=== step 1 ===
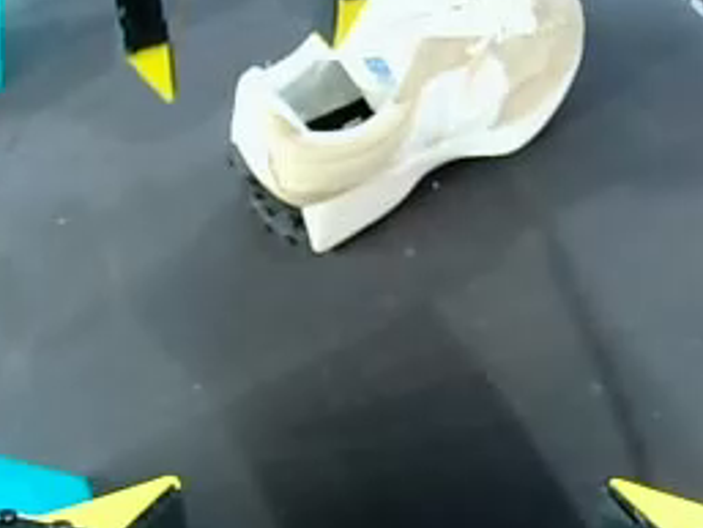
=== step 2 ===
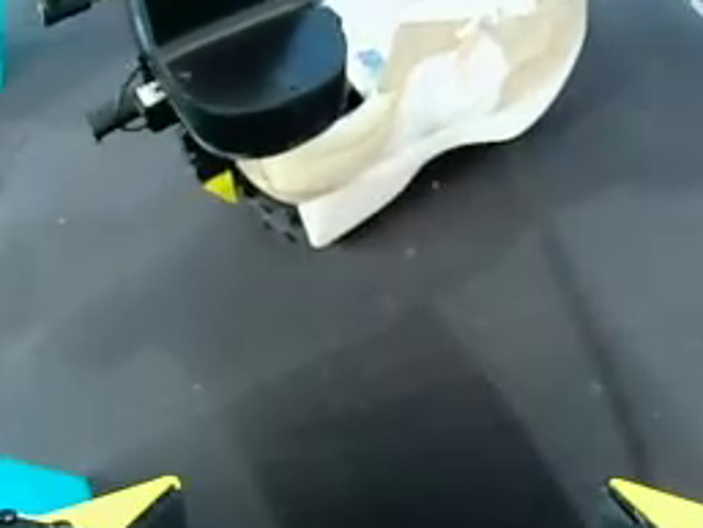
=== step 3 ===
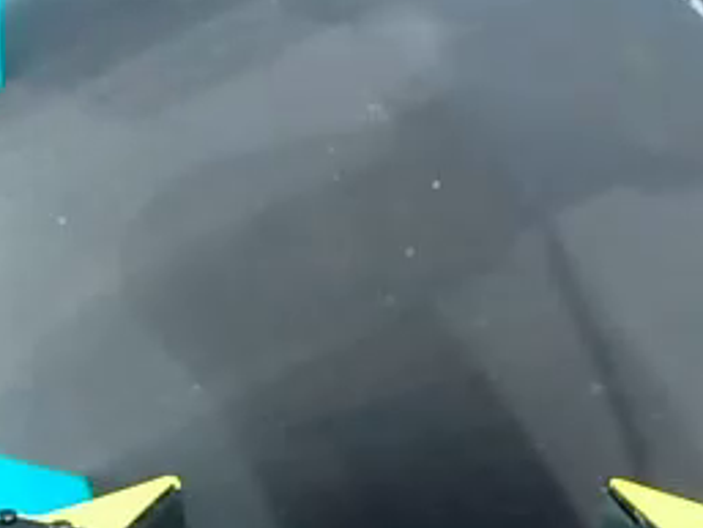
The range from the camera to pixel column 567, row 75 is 429 mm.
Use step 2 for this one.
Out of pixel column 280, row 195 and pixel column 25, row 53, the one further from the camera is pixel column 25, row 53.
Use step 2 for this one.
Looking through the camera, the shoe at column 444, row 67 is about 336 mm away.
